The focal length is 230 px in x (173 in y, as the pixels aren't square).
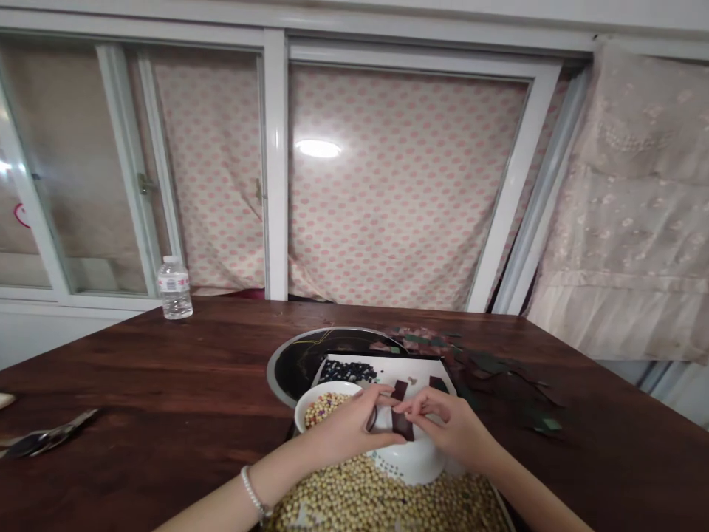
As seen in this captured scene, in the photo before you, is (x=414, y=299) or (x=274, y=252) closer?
(x=274, y=252)

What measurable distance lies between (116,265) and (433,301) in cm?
125.6

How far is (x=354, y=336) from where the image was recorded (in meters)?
0.599

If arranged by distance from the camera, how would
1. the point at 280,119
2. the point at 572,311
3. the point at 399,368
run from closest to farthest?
the point at 399,368, the point at 280,119, the point at 572,311

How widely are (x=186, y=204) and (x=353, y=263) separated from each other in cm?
65.0

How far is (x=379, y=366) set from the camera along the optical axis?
18.34 inches

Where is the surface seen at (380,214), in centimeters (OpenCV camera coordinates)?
(9.1, -23.3, 79.9)

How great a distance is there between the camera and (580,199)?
65.4 cm

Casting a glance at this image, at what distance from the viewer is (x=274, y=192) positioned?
0.731m

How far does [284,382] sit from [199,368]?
175 mm

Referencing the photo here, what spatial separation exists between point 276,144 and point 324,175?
167 mm

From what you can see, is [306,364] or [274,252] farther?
[274,252]

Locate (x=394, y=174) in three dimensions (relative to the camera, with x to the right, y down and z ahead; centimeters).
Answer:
(13.3, -39.6, 76.8)

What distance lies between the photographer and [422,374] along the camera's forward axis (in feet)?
1.461

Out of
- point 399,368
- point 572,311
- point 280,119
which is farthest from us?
point 572,311

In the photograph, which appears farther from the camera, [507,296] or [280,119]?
[507,296]

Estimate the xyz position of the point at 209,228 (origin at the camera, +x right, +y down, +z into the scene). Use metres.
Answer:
(-0.495, -0.167, 0.833)

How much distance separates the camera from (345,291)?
0.902 metres

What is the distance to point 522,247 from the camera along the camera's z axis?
2.556 ft

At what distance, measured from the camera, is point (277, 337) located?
0.579 meters

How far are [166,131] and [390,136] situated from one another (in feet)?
2.277

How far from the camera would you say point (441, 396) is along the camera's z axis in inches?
10.97

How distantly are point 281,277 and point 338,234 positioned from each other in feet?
0.930
